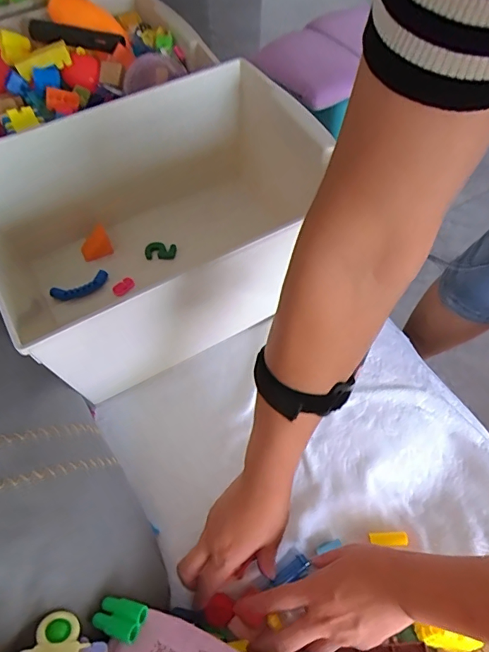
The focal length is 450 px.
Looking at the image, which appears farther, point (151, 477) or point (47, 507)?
point (151, 477)

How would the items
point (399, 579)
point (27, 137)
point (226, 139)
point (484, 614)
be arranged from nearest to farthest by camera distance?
1. point (484, 614)
2. point (399, 579)
3. point (27, 137)
4. point (226, 139)

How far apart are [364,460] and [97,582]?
0.311 meters

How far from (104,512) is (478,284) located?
509mm

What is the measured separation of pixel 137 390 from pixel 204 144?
1.257ft

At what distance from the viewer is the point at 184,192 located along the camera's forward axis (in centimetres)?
73.1

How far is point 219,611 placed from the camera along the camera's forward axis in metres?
0.435

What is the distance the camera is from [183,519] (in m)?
0.486

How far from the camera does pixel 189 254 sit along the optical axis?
685mm

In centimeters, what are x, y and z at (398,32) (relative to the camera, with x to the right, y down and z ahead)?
(7.1, -13.5, 22.3)

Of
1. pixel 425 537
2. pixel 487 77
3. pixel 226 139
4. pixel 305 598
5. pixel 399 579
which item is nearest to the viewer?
pixel 487 77

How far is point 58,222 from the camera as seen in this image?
671 millimetres

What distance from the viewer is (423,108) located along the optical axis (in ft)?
0.717

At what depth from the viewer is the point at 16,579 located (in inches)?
13.40

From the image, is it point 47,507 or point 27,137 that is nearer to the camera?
point 47,507

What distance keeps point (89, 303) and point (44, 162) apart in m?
0.187

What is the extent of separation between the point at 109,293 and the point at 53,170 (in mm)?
172

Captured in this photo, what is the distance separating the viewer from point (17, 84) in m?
0.651

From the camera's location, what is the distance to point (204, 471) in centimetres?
51.4

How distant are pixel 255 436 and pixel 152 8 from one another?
2.435 feet

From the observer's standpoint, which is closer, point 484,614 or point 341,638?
point 484,614

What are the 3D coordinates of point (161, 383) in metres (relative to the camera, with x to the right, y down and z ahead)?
(-0.108, 0.076, 0.583)

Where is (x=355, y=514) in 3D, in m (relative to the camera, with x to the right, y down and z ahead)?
(0.125, 0.215, 0.495)
